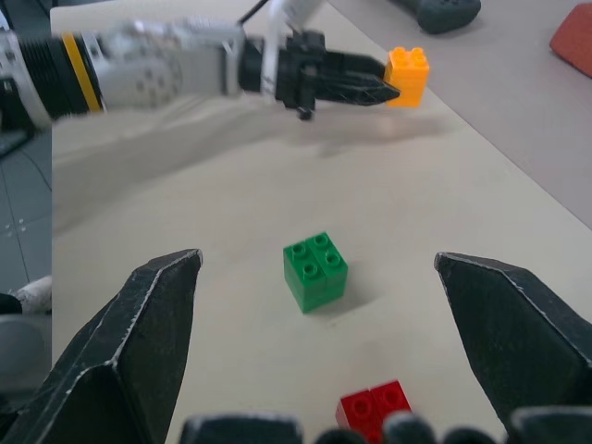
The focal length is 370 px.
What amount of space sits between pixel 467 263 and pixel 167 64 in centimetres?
27.8

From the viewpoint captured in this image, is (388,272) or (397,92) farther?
(397,92)

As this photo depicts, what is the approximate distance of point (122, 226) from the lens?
28.8 cm

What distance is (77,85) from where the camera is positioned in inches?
10.73

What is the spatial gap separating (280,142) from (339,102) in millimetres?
65

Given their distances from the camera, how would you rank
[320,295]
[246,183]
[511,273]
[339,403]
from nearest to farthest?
[511,273], [339,403], [320,295], [246,183]

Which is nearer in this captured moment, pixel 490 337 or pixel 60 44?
pixel 490 337

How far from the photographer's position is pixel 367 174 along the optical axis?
1.046 feet

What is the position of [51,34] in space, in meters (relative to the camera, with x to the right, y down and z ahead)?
(-0.173, -0.136, 0.260)

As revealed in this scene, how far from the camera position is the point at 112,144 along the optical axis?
348 millimetres

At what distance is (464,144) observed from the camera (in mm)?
343

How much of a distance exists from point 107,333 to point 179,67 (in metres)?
0.28

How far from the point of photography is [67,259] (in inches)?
10.63

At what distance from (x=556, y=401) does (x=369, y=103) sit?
30.6cm

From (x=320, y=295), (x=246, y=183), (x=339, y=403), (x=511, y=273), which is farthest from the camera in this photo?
(x=246, y=183)

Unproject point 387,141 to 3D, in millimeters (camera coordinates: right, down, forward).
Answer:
(90, -76, 345)

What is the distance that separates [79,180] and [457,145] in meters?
0.34

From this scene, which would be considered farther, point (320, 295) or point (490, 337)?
point (320, 295)

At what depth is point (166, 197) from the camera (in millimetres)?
306

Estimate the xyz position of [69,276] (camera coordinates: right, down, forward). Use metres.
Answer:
(-0.159, 0.038, 0.261)

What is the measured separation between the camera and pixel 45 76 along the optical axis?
0.858 feet

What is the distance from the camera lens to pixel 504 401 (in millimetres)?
74

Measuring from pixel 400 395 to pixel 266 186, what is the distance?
0.19 m
